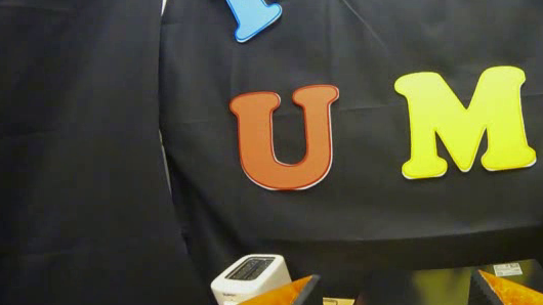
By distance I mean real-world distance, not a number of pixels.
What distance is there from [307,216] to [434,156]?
328 mm

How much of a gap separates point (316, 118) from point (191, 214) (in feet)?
1.531

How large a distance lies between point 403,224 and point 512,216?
247 millimetres

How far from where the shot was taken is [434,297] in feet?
1.225

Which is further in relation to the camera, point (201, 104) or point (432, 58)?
point (201, 104)

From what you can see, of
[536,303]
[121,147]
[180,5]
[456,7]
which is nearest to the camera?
[536,303]

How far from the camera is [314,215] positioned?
2.416 feet

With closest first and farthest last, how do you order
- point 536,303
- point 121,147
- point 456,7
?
point 536,303 → point 456,7 → point 121,147

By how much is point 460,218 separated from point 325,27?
24.09 inches

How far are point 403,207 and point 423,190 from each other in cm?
6.1

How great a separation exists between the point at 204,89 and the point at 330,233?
20.73 inches

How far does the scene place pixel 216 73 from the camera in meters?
0.870

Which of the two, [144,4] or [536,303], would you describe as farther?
[144,4]

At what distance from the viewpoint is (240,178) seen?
81.6 cm

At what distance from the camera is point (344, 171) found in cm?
71.0

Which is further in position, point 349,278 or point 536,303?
point 349,278

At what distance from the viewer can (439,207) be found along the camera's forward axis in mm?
618

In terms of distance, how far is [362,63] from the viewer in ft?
2.352

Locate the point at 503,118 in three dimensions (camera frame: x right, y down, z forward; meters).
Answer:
(0.490, -0.084, 0.567)

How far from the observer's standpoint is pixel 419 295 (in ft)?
1.285

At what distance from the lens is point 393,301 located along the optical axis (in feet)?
1.287

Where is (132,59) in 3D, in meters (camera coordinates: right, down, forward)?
(-0.405, -0.265, 0.812)

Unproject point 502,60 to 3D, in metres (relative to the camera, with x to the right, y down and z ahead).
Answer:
(0.506, -0.243, 0.574)
